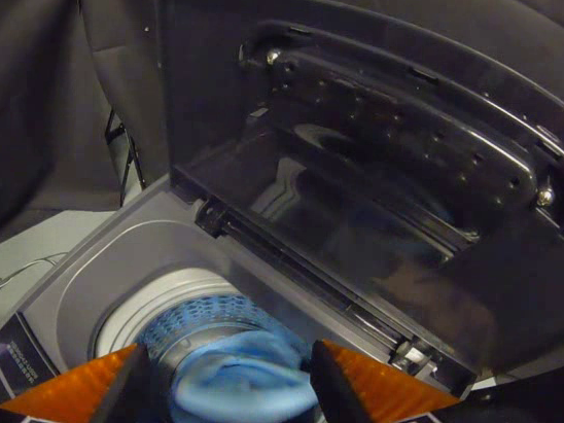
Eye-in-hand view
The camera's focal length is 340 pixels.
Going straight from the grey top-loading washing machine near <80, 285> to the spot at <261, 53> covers 29.2 cm.
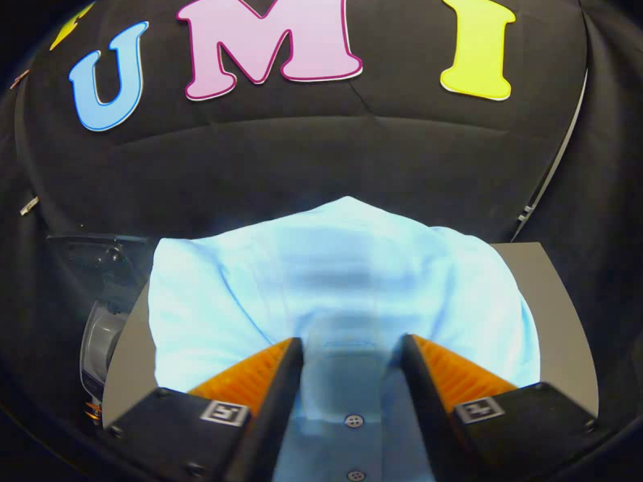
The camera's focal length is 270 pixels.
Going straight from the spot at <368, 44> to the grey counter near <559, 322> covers 52.0 cm.
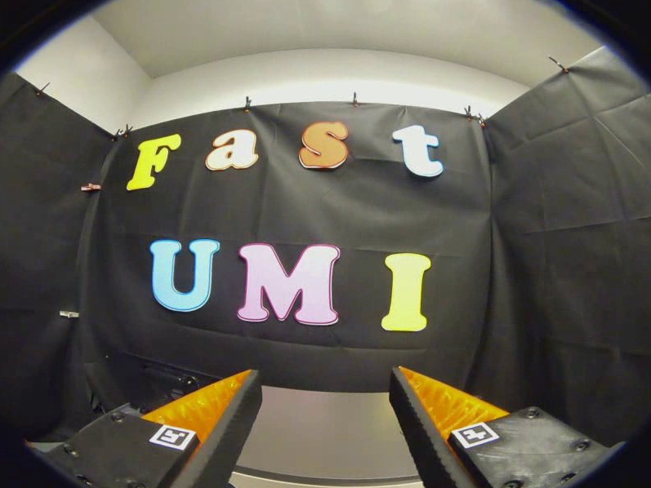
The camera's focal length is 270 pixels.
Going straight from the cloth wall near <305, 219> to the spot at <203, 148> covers 64.0 cm.
